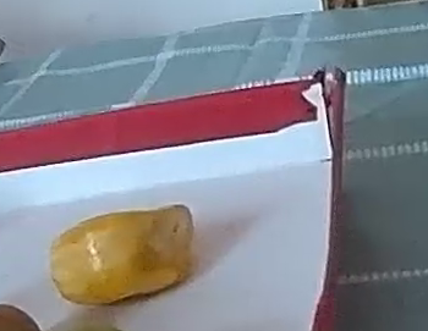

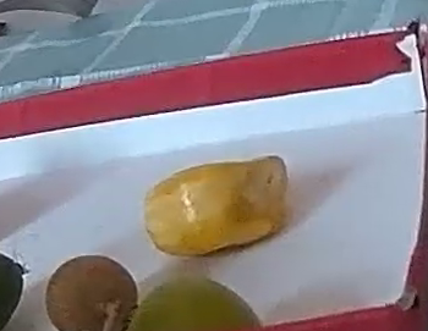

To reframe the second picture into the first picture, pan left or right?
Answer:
Right.
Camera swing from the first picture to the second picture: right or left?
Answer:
Left.
